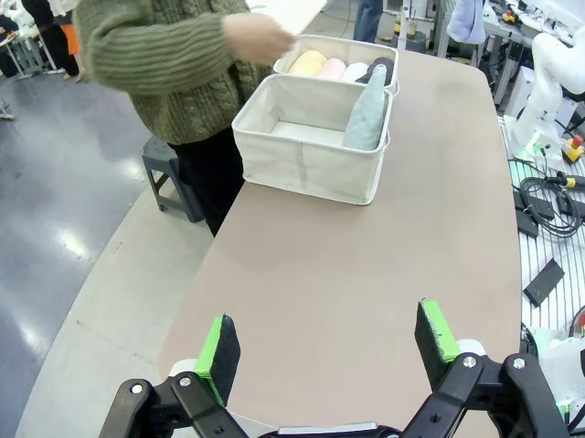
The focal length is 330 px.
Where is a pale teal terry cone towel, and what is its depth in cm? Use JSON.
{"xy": [367, 119], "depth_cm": 59.8}
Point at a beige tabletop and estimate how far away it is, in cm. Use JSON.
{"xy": [366, 275], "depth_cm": 55.9}
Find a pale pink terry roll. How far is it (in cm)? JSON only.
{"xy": [331, 68], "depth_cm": 81.0}
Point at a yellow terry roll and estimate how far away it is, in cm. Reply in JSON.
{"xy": [308, 62], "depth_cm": 82.0}
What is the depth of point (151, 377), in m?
1.253
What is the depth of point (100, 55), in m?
0.427
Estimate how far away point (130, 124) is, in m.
2.345
